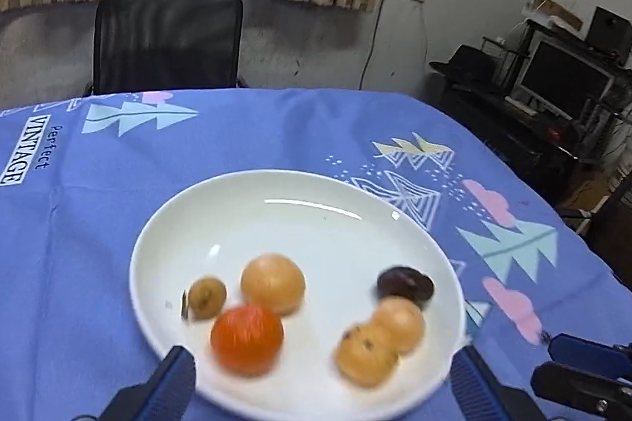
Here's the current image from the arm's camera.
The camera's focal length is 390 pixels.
Seen from the camera, the offset of the pale yellow round fruit seen at (x=271, y=279) from the white plate seen at (x=340, y=234) is 5.3 cm to the left, 3.4 cm down and 9.9 cm back.
the white plate seen at (x=340, y=234) is the destination; in depth from the camera, the tangerine seen at (x=246, y=336) goes farther
The answer for where the tangerine seen at (x=246, y=336) is vertically in the image relative to the white plate seen at (x=340, y=234) is down.
